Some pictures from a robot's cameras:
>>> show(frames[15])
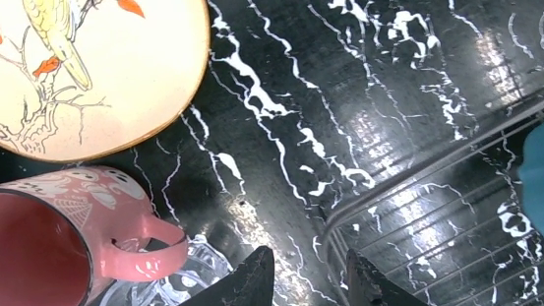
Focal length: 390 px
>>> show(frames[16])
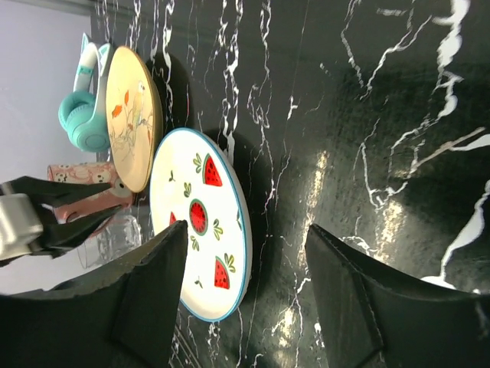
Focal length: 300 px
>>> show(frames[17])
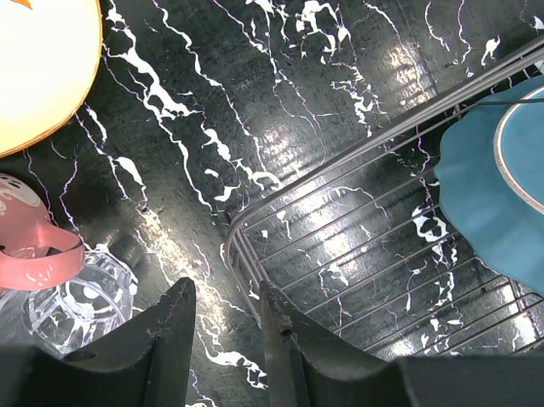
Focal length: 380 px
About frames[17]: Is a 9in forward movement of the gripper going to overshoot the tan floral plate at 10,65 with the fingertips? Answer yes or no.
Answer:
yes
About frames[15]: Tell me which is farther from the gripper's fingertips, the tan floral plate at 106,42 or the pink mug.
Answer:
the tan floral plate
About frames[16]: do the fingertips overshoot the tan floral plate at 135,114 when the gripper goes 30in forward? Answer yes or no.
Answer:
yes
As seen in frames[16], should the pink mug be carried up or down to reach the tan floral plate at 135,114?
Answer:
up
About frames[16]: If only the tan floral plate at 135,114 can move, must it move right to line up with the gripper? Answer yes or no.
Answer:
yes
